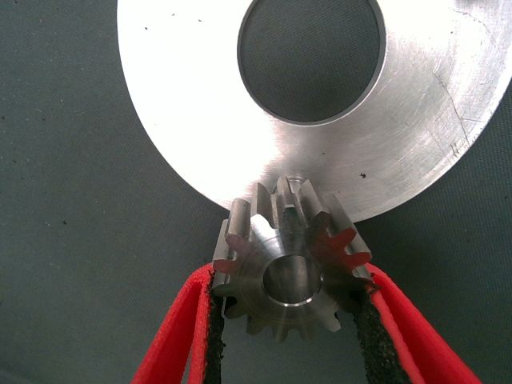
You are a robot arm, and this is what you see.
Q1. Determine whether the gear at (290,256) is wider than 8 cm. Return JSON.
A1. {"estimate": false}

Q2. Which object has the greater depth, the disc at (436,88) or the gear at (290,256)? Return JSON.
A2. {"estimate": "disc"}

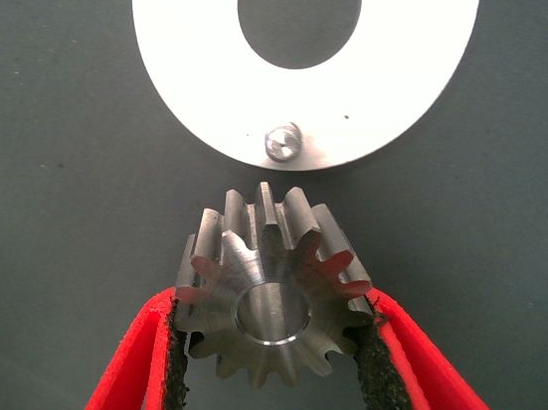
Q3. Which object has the greater depth, the disc at (350,103) or the gear at (273,280)? Return JSON.
A3. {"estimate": "disc"}

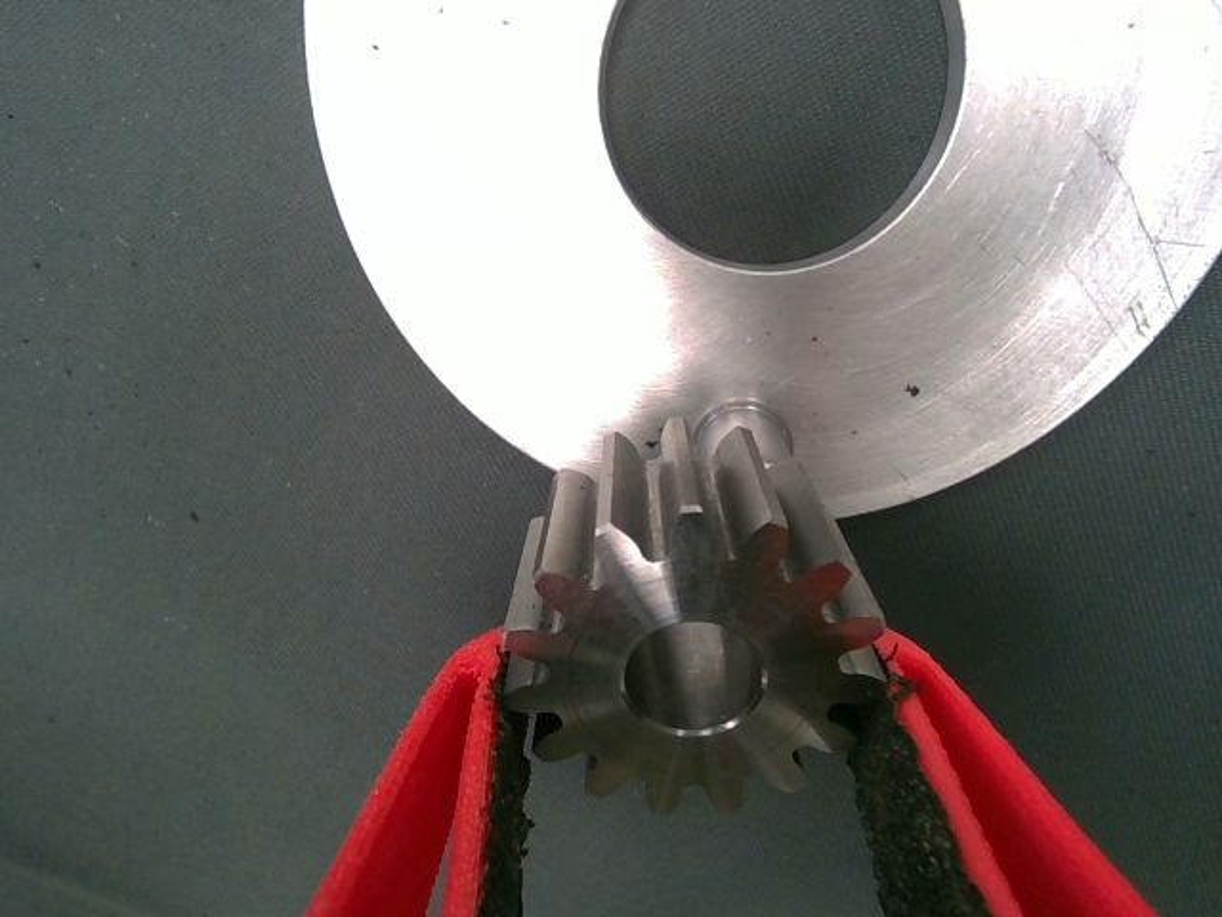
Q4. Which object has the greater depth, the disc at (913,352) or the gear at (694,621)? Return JSON.
A4. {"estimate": "disc"}

